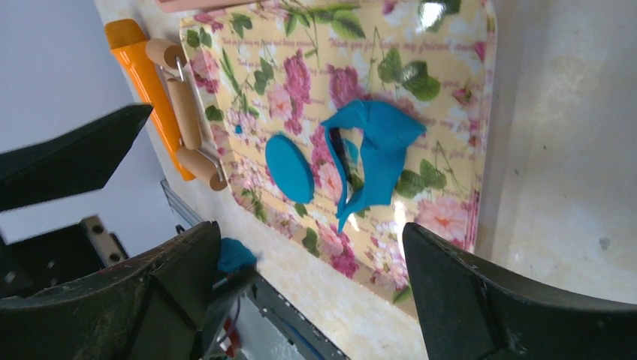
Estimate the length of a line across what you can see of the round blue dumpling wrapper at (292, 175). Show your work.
Actual size ≈ 6.5 cm
Edge pixels: (270, 138), (308, 201)
Size in the image = √((308 − 270)² + (201 − 138)²) = 74 px
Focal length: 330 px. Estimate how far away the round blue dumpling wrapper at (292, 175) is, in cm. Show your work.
Distance from the camera = focal length × actual size ÷ size in the image = 330 × 6.5 ÷ 74 = 29.0 cm
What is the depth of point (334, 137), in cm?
22.8
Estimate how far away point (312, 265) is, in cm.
36.3
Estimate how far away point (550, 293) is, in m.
0.070
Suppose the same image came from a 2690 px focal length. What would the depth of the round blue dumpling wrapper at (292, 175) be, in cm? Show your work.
Distance from the camera = focal length × actual size ÷ size in the image = 2690 × 6.5 ÷ 74 = 236.3 cm
